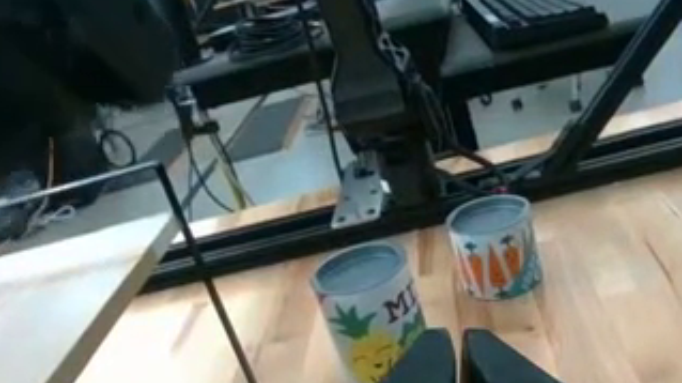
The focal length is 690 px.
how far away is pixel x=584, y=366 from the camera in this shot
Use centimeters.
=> 40.9
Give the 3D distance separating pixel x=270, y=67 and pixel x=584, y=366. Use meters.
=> 0.754
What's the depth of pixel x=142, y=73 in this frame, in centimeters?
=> 21.0
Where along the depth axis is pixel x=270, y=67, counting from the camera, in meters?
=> 1.058
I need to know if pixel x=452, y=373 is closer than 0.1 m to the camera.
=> Yes
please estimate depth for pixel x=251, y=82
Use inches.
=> 42.3
